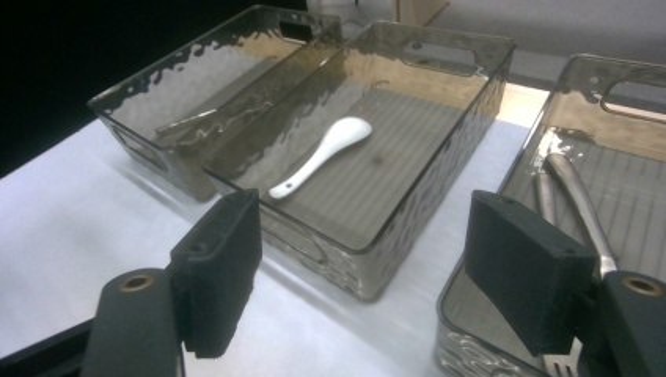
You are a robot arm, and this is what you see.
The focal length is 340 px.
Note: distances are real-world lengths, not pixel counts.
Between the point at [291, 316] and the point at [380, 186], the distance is 14.0 centimetres.
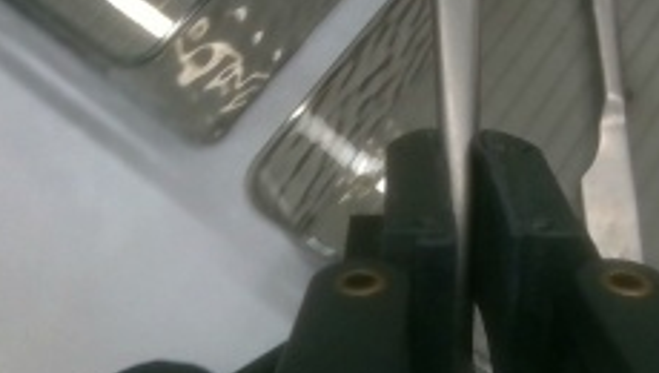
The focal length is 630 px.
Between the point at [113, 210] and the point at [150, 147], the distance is 2.8 centimetres.
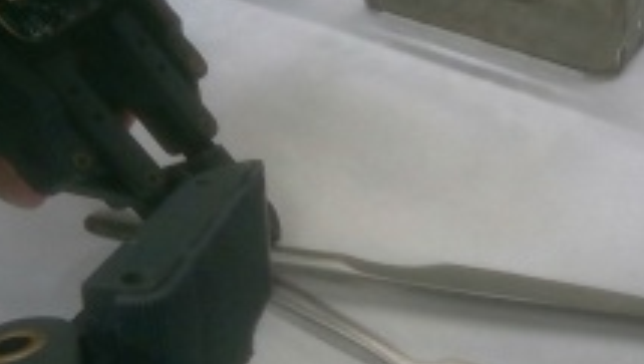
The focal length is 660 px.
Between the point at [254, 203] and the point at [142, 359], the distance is 2.9 centimetres.
